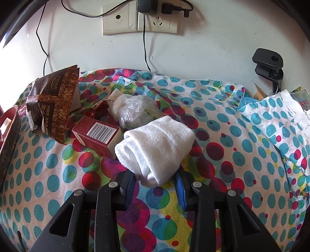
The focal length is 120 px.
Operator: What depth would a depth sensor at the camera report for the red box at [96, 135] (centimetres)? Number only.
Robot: 11.9
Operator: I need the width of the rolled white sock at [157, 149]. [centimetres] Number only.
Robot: 6.2
